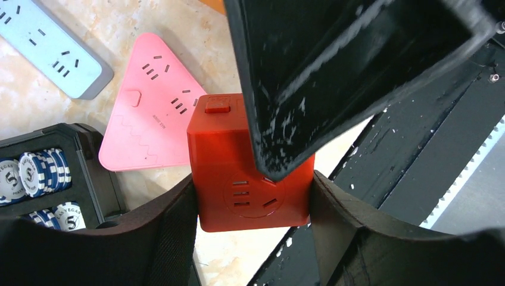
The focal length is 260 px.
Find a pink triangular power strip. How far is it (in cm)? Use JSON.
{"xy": [144, 144], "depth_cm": 23.7}
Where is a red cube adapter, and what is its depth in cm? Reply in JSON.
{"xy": [244, 202], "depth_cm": 12.6}
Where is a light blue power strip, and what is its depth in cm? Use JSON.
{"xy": [56, 52], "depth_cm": 24.3}
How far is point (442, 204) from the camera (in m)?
0.294
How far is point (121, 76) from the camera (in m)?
0.274
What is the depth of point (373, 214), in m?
0.086
